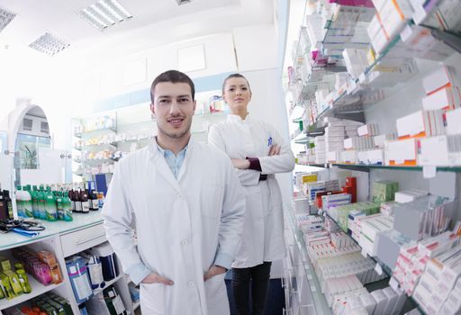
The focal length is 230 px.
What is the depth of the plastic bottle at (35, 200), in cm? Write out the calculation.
Opposite edges: (33, 185), (36, 218)
Real span ≈ 34.9 cm
Span in pixels = √((36 − 33)² + (218 − 185)²) = 33 px
Depth = focal length × real span ÷ span in pixels = 230 × 34.9 ÷ 33 = 243.2 cm
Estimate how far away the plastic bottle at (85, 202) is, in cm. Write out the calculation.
Opposite edges: (82, 189), (86, 212)
Real span ≈ 26.9 cm
Span in pixels = √((86 − 82)² + (212 − 189)²) = 23 px
Depth = focal length × real span ÷ span in pixels = 230 × 26.9 ÷ 23 = 269.0 cm
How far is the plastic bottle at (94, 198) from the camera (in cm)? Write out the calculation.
Opposite edges: (93, 189), (94, 210)
Real span ≈ 24.4 cm
Span in pixels = √((94 − 93)² + (210 − 189)²) = 21 px
Depth = focal length × real span ÷ span in pixels = 230 × 24.4 ÷ 21 = 267.2 cm
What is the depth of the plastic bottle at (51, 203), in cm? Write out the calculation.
Opposite edges: (49, 186), (52, 221)
Real span ≈ 34.0 cm
Span in pixels = √((52 − 49)² + (221 − 186)²) = 35 px
Depth = focal length × real span ÷ span in pixels = 230 × 34.0 ÷ 35 = 223.4 cm
